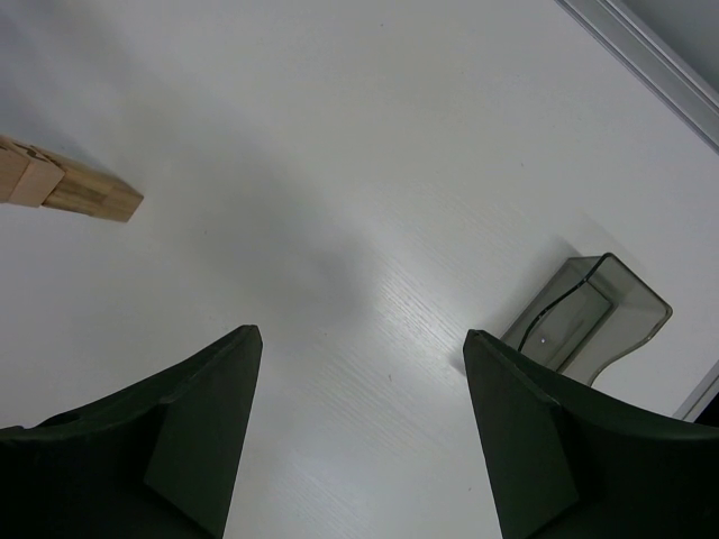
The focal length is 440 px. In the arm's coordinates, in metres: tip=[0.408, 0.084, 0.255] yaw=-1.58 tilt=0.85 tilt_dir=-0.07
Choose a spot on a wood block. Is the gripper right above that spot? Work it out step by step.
Wood block: pixel (88, 191)
Going straight down, the gripper lands at: (343, 296)
Offset right in the picture ≈ -0.188 m
Offset up in the picture ≈ 0.083 m
Picture right, in the arm's axes = (cos(yaw), sin(yaw)) = (cos(-1.58), sin(-1.58)) = (-0.009, -1.000)
Picture up, in the arm's axes = (-sin(yaw), cos(yaw)) = (1.000, -0.009)
Move = offset right · picture right + offset up · picture up = -0.188 · (-0.009, -1.000) + 0.083 · (1.000, -0.009) = (0.085, 0.187) m
Goal = tip + move = (0.408, 0.084) + (0.085, 0.187) = (0.493, 0.271) m
Length of the move = √(0.085² + 0.187²) = 0.205 m
Lined up (within 0.02 m)? 0.205 ≥ 0.02, so no
